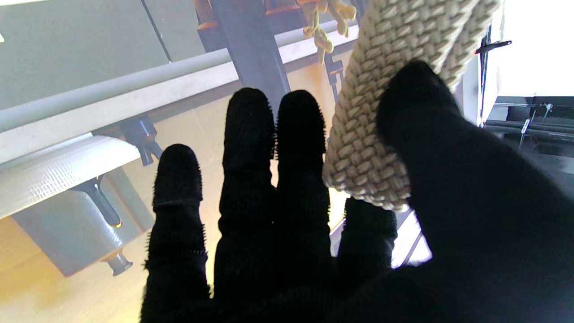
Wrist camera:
By my estimate, the spot at pixel (119, 194) is 293 millimeters from the camera.
Measured in 3D, the distance from the spot at pixel (543, 233) to the spot at pixel (224, 54) is 374 millimeters.
How much farther the spot at pixel (16, 85) is than the spot at pixel (296, 189) from the camera: 134 millimeters.
The spot at pixel (116, 17) and the spot at pixel (296, 189) are 317 millimeters apart.
The spot at pixel (119, 194) and the spot at pixel (544, 87) sit about 4714 millimeters from each other.
